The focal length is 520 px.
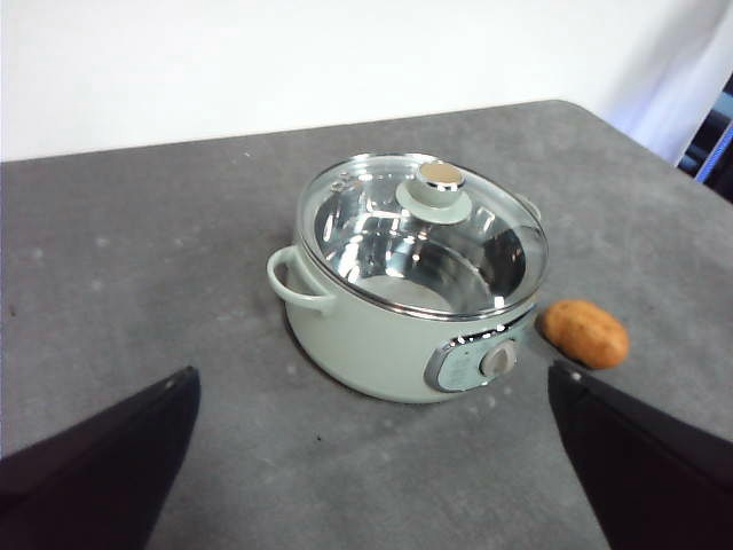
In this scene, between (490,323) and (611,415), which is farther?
(490,323)

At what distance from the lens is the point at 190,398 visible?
124 mm

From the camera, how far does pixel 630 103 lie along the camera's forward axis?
1.306 m

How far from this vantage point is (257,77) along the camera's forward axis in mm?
763

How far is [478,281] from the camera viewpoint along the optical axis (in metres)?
0.575

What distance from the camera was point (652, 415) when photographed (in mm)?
100

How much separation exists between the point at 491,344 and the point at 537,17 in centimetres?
77.2

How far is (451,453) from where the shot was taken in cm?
47.4

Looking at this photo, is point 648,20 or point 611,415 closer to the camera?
point 611,415

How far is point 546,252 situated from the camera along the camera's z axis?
1.601 feet

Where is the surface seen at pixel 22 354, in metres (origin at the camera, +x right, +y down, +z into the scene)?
(-0.318, 0.071, 0.470)

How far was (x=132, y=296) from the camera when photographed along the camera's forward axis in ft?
1.774

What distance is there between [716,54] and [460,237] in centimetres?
122.1

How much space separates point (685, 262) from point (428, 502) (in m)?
0.551

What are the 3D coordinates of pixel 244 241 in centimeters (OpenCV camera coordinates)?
(-15.8, -4.2, 63.1)

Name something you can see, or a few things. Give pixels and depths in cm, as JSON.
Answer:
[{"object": "pot", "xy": [389, 334], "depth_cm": 41.6}]

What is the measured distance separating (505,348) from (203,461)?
267 mm

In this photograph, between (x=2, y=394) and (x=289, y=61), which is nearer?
(x=2, y=394)
